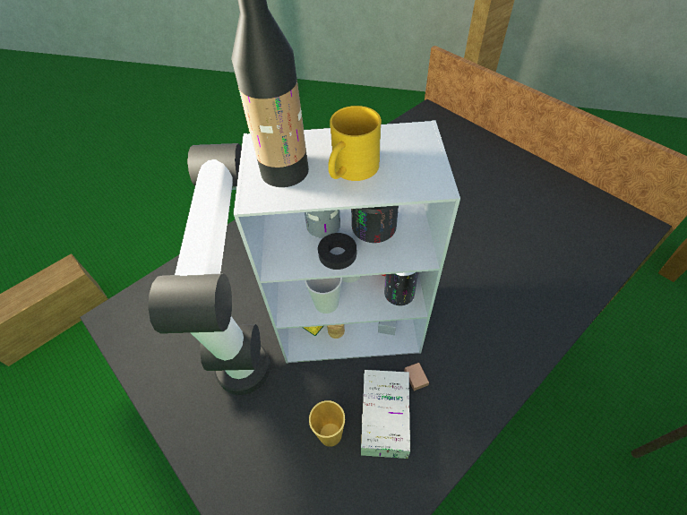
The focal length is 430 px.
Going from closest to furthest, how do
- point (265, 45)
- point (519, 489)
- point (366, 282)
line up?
point (265, 45) < point (366, 282) < point (519, 489)

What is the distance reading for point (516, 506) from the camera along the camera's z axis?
4.831 feet

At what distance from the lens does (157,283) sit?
2.259ft

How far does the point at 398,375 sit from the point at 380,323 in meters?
0.14

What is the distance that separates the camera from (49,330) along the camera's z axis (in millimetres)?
1891

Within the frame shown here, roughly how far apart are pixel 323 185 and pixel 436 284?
301 mm

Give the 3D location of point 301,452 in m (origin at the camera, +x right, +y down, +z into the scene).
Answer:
(-0.090, 0.419, 0.919)

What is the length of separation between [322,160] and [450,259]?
2.121ft

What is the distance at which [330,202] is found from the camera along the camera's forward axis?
2.059 ft

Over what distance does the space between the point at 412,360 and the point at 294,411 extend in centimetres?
30.3

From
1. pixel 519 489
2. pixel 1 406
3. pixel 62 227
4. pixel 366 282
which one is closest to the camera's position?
pixel 366 282

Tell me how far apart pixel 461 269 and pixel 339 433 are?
57.4cm

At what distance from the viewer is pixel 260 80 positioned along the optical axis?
0.51 metres

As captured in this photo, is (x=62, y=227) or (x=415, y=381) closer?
(x=415, y=381)

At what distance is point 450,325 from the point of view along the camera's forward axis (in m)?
1.09

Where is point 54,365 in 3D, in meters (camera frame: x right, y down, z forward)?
(-1.253, 0.470, 1.849)

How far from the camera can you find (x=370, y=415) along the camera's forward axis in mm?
897

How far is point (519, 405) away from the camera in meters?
0.96

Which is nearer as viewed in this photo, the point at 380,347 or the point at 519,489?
the point at 380,347

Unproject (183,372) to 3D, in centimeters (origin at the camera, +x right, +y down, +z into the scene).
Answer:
(-38.9, 27.9, 103.8)

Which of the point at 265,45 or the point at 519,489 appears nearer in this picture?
the point at 265,45

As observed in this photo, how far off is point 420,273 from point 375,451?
38.3cm

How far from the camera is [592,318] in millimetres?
1086
